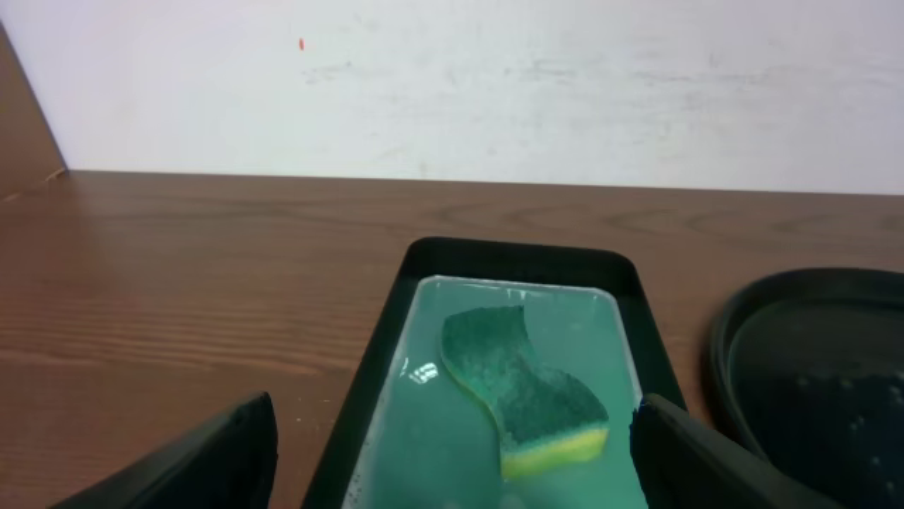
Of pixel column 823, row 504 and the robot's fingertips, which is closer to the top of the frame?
the robot's fingertips
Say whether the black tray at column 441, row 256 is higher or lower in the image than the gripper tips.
higher
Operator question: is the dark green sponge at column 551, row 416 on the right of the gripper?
yes
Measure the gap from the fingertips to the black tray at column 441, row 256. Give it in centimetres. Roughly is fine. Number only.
31
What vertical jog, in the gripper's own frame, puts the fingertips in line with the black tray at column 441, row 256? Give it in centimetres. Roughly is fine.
down: 11
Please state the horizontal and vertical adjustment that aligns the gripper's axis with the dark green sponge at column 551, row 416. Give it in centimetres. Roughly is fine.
right: 5 and down: 12
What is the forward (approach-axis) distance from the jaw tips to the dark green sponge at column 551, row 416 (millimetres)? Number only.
118
